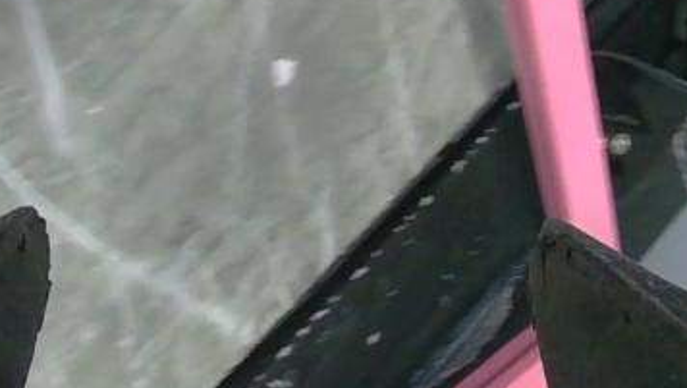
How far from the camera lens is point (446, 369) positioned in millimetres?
366

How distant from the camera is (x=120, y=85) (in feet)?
0.867

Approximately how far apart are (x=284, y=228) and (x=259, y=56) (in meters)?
0.065

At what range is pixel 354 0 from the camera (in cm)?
30.5

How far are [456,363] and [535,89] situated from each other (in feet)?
0.433

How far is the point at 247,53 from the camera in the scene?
11.27 inches

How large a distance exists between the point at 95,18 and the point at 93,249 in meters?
0.075

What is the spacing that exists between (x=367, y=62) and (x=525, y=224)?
115 mm

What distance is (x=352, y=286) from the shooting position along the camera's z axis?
33.3 centimetres

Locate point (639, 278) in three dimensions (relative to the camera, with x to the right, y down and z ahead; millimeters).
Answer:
(39, 11, 112)

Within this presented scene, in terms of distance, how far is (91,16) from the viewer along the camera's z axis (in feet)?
0.833

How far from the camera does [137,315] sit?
285 mm

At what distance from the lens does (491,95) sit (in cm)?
35.9

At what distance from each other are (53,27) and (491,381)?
0.217m

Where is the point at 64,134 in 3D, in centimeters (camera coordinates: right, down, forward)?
(-8.7, -1.9, 25.8)

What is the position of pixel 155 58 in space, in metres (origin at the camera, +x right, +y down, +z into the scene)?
(-0.062, -0.044, 0.268)

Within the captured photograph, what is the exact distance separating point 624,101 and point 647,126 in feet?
0.076

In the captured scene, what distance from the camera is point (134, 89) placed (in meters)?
0.267
